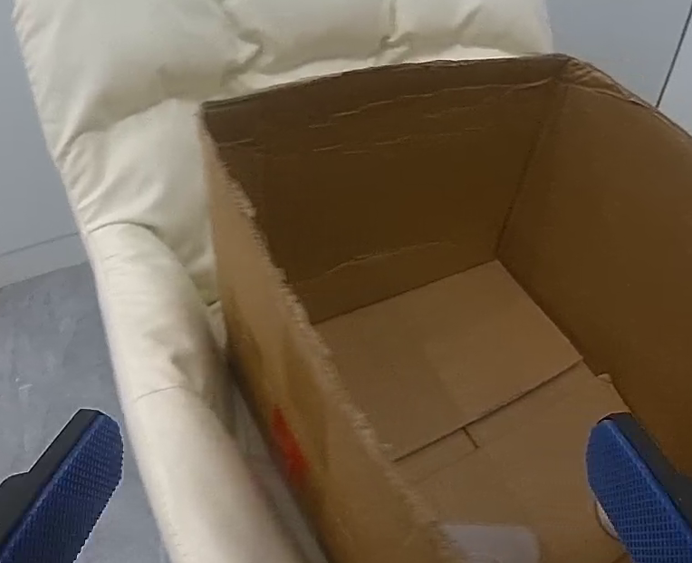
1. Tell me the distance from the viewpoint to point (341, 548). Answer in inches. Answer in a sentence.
The estimated depth of point (341, 548) from the camera is 10.5 in.
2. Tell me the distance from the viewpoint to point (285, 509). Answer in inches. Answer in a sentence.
The estimated depth of point (285, 509) from the camera is 13.7 in.
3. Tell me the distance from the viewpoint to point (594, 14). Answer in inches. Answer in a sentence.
The estimated depth of point (594, 14) from the camera is 44.5 in.
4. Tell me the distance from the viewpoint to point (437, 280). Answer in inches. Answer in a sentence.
The estimated depth of point (437, 280) from the camera is 19.5 in.
